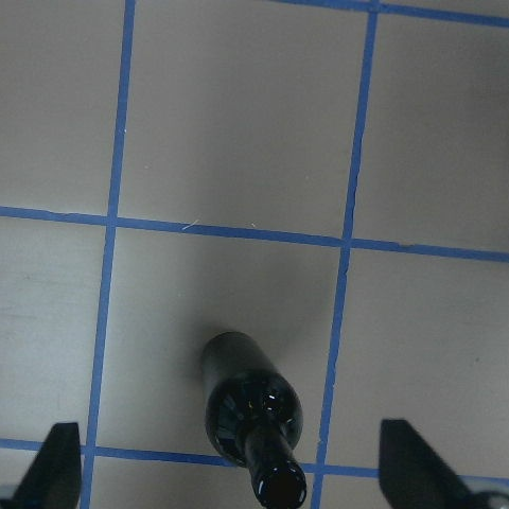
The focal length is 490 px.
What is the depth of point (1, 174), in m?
0.494
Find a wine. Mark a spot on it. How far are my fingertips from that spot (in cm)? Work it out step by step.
Where the fingertips would meet: at (226, 432), depth ≈ 16.0 cm
Wine: at (255, 418), depth ≈ 33.0 cm
Forward = object depth - fingertip depth = 33.0 - 16.0 = 17.0 cm
Right of the fingertips ≈ 3.2 cm
Down from the fingertips ≈ 5.2 cm
Total distance = √(forward² + right² + down²) = √(17.0² + 3.2² + 5.2²) = 18.1 cm
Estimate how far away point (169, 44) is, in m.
0.491
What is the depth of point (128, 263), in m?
0.501
